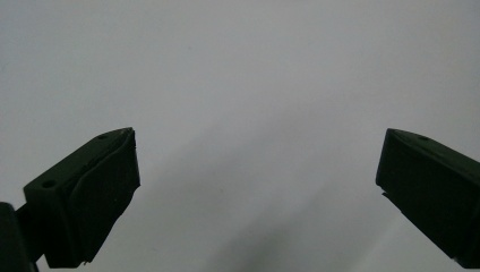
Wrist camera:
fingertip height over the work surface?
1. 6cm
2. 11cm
1
